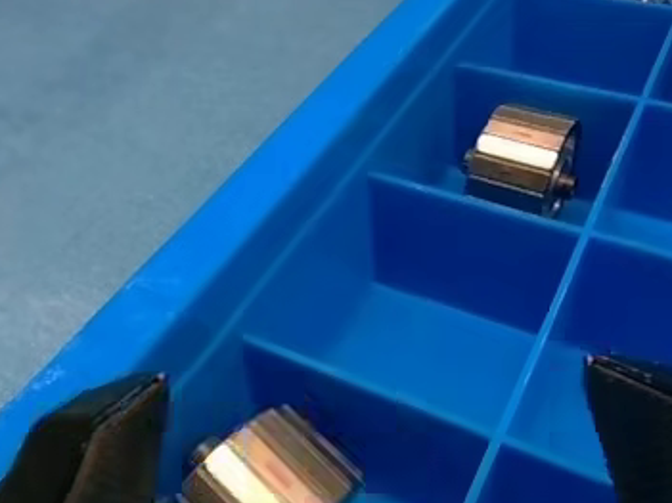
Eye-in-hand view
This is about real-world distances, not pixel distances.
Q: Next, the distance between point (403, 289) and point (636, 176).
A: ~7.4 centimeters.
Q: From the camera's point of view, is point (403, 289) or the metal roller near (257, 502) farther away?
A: Point (403, 289).
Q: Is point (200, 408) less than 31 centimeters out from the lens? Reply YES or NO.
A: YES.
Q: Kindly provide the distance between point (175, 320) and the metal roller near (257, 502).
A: ~3.4 centimeters.
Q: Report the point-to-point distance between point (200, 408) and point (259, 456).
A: ~1.5 centimeters.
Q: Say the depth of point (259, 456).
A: ~13.0 centimeters.
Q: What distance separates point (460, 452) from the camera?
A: ~13.3 centimeters.
